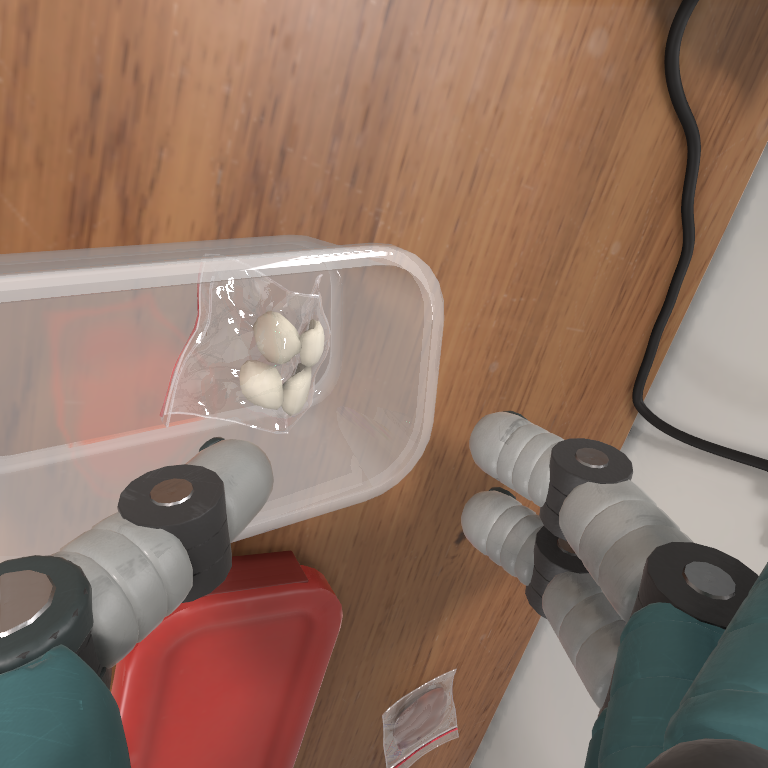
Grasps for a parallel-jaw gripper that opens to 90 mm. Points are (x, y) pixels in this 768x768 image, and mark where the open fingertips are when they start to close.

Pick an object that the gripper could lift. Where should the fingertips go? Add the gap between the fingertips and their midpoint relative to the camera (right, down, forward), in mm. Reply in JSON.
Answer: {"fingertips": [[211, 328], [325, 352]], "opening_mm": 47, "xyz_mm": [-42, -16, 216]}

